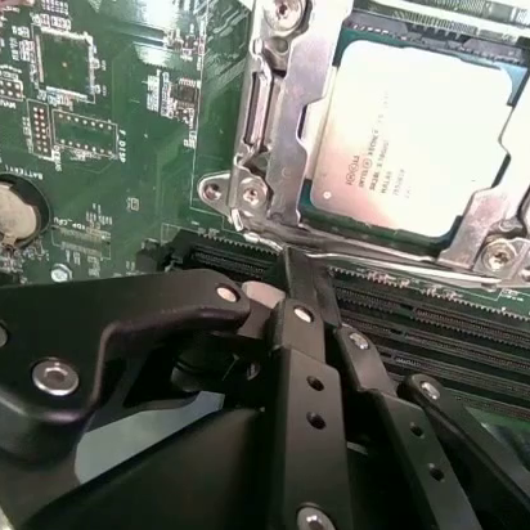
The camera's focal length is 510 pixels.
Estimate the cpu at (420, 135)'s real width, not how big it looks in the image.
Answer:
4.4 centimetres
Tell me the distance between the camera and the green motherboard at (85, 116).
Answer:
14.7 centimetres
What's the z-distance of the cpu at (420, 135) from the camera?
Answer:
12.3 centimetres
